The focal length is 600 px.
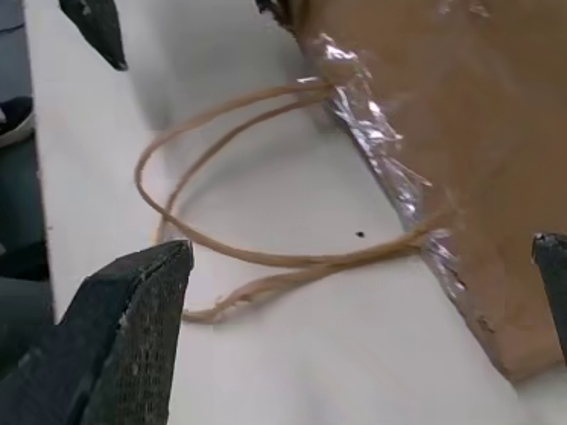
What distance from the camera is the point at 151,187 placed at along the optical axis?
0.849 ft

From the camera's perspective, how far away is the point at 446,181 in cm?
21.7

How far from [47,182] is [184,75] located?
3.20 inches

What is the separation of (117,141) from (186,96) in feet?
0.124

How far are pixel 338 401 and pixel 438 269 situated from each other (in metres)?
0.057

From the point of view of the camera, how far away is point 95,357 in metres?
0.065

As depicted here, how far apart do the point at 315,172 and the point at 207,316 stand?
7.4 centimetres

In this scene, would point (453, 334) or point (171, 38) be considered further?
point (171, 38)

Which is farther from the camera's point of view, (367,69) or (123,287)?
(367,69)

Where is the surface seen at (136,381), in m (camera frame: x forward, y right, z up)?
(0.074, -0.018, -0.021)

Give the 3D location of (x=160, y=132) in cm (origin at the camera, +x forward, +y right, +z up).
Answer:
(27.4, -5.6, 3.6)

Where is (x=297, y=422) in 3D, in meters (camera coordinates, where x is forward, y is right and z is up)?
(0.195, 0.005, -0.068)

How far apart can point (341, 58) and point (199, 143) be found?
0.072 metres

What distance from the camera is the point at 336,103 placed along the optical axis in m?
0.253

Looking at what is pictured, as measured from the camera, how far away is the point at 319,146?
10.05 inches

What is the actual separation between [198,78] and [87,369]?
0.778 ft

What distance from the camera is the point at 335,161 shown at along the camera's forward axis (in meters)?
0.250

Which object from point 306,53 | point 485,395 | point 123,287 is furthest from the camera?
point 306,53

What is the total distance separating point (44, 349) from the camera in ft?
0.219

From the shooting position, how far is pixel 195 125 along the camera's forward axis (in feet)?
0.891

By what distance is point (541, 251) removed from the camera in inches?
3.90

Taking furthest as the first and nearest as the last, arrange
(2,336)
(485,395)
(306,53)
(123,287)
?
1. (2,336)
2. (306,53)
3. (485,395)
4. (123,287)
